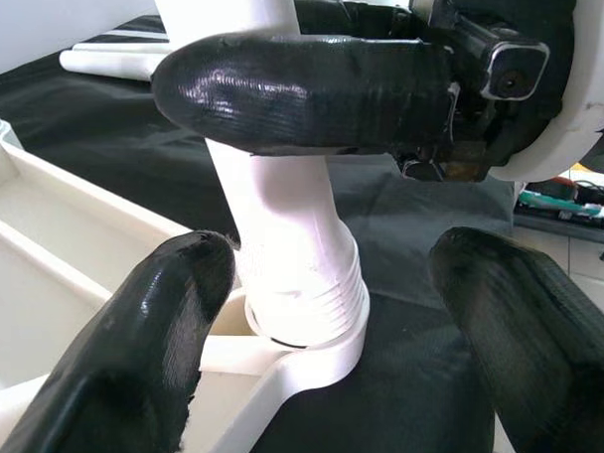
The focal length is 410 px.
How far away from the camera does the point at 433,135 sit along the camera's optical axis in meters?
0.089

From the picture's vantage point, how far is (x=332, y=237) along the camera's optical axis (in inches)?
6.28

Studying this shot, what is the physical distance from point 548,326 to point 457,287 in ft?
0.085

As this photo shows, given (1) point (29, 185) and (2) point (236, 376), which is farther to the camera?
(1) point (29, 185)

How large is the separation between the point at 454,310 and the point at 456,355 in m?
0.130

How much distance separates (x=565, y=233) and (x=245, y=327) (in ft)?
3.106

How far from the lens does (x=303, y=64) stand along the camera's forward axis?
0.073m

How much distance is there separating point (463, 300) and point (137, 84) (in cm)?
44.4

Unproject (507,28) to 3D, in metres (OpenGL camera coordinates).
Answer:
(0.043, 0.042, -0.084)

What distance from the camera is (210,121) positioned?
0.259 ft

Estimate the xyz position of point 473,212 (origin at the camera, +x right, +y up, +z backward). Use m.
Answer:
(0.120, 0.010, -0.280)

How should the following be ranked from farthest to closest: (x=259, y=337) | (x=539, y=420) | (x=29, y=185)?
(x=29, y=185), (x=259, y=337), (x=539, y=420)

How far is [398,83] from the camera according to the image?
7.7cm

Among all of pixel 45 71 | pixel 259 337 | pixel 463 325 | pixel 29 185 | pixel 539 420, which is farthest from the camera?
pixel 45 71

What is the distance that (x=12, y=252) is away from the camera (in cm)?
25.6

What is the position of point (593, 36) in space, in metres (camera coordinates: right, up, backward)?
(0.061, 0.040, -0.083)

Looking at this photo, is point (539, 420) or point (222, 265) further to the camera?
point (222, 265)

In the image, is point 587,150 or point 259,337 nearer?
point 587,150

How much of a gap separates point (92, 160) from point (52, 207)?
0.074 metres

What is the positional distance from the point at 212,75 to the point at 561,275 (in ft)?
0.240

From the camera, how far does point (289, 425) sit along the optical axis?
183 mm

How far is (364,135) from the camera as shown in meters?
0.081

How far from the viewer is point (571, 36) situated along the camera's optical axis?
0.087 meters
